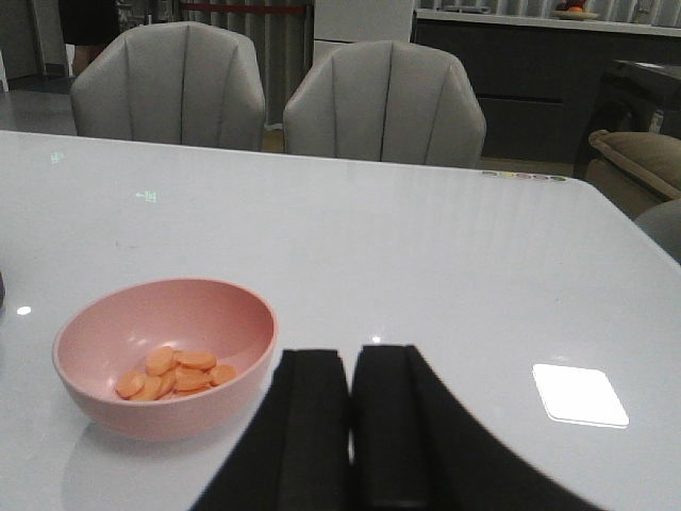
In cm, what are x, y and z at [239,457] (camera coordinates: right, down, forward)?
(-1.5, 3.3, 8.3)

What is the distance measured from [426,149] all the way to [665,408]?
38.68 inches

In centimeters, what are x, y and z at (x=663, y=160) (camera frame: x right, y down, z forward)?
(86.2, -21.9, 139.7)

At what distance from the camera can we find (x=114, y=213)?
2.117 feet

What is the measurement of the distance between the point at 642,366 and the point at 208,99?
119.1 centimetres

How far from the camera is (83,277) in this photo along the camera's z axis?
0.505 m

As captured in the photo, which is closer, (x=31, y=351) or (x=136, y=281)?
(x=31, y=351)

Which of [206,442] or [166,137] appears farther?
[166,137]

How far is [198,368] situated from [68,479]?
0.104 meters

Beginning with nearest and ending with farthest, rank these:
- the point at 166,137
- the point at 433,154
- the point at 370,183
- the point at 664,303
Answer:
the point at 664,303 → the point at 370,183 → the point at 433,154 → the point at 166,137

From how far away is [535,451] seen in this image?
34.9cm

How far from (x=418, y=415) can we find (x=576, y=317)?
46.8 centimetres

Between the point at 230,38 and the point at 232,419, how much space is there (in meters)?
1.197

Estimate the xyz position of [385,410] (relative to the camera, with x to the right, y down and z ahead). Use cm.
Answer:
(0.9, 3.1, 9.9)

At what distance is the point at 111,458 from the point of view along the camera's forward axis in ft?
1.042

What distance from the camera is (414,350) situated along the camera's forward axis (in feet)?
0.392

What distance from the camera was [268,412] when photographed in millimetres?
96

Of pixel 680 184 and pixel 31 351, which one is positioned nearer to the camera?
pixel 31 351

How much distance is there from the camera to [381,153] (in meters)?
1.363

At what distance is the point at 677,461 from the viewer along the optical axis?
351mm

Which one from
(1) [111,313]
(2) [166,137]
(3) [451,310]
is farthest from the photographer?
(2) [166,137]

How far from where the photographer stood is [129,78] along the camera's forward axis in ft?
4.423

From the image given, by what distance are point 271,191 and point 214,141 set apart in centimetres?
69.3
